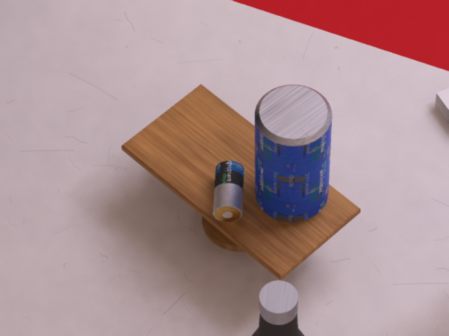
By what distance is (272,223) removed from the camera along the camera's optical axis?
67.60 inches

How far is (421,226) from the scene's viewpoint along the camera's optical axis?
1.800 metres

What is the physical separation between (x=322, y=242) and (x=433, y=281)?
12.4cm

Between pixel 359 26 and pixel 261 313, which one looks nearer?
pixel 261 313

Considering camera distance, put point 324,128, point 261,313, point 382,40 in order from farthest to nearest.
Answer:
point 382,40 → point 324,128 → point 261,313

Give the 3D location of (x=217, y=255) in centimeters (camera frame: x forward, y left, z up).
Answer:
(178.5, 0.7, -8.1)

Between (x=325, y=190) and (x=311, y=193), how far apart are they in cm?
2.3

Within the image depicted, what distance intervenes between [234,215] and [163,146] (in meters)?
0.108

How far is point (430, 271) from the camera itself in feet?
5.808

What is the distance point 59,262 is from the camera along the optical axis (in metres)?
1.783

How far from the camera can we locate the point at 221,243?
1.784 metres

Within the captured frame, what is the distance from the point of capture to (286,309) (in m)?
1.476

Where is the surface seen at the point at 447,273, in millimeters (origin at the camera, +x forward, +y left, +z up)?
(1769, -204, -97)

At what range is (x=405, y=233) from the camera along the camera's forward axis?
5.891ft

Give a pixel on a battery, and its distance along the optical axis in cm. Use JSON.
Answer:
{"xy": [229, 191], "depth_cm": 170.7}

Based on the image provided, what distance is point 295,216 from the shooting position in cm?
170.5

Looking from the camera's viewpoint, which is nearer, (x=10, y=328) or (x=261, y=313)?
(x=261, y=313)

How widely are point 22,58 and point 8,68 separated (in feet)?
0.060
